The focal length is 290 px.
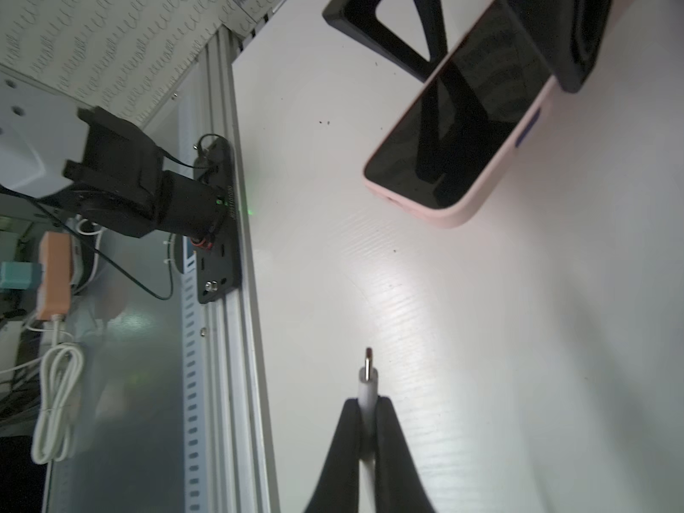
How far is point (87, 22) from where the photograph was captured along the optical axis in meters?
0.442

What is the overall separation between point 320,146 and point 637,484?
30.5 cm

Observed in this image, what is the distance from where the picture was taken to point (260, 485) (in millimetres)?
263

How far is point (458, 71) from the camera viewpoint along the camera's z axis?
0.143 metres

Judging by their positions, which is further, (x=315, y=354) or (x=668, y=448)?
(x=315, y=354)

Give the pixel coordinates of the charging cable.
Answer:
[366, 383]

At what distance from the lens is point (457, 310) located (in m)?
0.184

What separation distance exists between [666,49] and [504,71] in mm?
104

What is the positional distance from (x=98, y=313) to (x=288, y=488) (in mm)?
503

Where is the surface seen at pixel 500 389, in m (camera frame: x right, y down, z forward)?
(0.093, 0.072, 0.162)

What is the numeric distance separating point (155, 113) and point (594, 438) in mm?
720

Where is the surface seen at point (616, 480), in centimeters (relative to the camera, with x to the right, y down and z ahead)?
(13.1, 9.9, 12.7)

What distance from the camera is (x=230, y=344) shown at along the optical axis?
0.322 metres

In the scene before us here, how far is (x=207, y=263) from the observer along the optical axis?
0.357m

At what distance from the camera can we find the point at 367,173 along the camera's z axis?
5.81 inches

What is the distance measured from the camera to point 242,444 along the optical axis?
11.21 inches

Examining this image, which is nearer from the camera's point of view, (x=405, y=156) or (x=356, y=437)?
(x=356, y=437)

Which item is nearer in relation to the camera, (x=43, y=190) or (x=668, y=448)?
(x=668, y=448)
